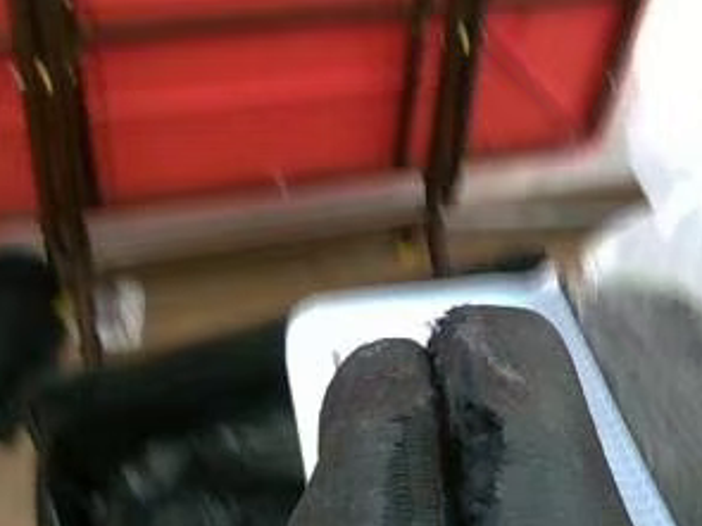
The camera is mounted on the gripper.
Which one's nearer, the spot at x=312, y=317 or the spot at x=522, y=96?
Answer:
spot at x=312, y=317
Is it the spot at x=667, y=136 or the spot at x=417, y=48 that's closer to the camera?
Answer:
spot at x=417, y=48
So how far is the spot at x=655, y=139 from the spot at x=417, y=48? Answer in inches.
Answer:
13.7
